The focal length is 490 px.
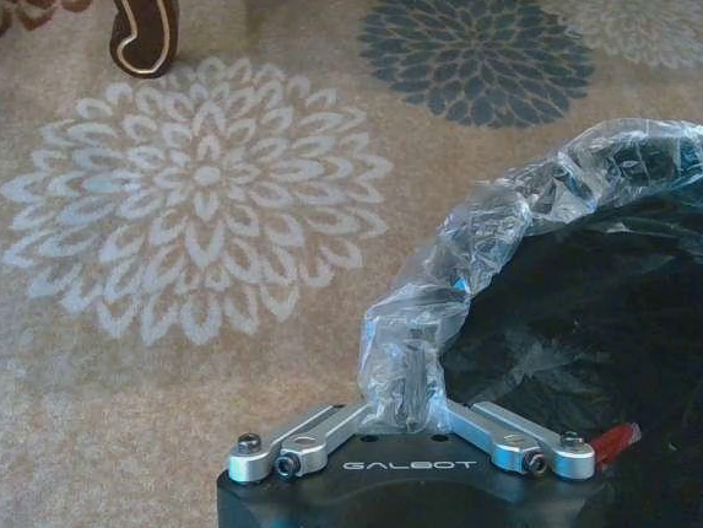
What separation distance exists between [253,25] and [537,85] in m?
0.453

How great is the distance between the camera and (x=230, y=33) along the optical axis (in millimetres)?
761

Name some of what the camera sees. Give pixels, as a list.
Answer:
- trash bin (612, 337)

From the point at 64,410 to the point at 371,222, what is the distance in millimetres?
369

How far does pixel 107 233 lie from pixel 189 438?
0.259 m

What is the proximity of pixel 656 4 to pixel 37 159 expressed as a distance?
41.31 inches

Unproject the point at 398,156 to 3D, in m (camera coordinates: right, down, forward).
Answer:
(0.062, -0.142, 0.644)

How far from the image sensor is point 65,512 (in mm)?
406

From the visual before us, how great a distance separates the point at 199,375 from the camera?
474 mm

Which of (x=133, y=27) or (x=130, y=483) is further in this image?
(x=133, y=27)

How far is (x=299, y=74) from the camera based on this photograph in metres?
0.720

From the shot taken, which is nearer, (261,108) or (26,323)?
(26,323)

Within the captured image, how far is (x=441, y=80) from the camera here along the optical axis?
0.732 metres

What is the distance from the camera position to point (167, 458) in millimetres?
432

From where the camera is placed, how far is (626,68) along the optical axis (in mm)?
776

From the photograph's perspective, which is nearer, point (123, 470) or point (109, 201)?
point (123, 470)

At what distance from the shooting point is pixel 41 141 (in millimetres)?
623

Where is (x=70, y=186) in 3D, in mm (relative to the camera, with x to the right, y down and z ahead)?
(-335, -93, 590)
